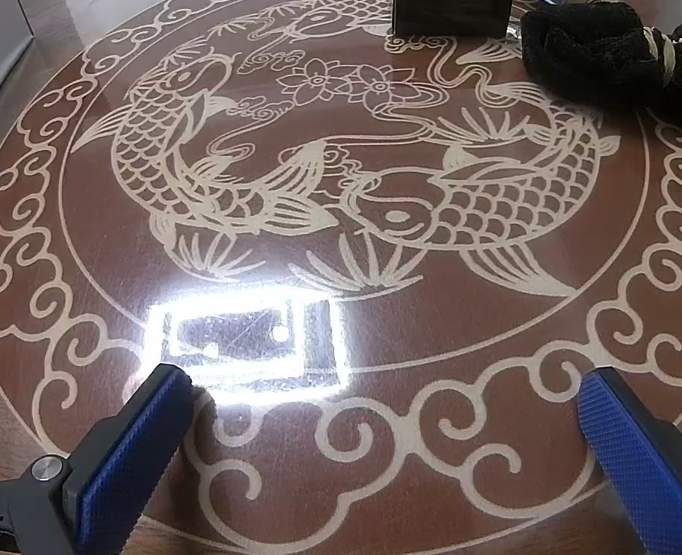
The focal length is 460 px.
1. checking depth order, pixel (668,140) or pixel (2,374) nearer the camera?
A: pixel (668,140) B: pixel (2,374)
B: pixel (2,374)
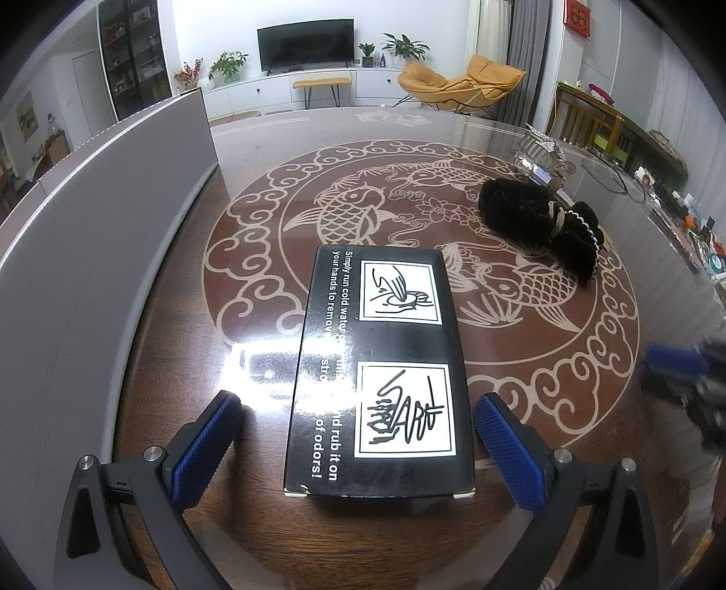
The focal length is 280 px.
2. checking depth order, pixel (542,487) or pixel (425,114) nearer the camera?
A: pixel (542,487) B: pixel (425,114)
A: pixel (542,487)
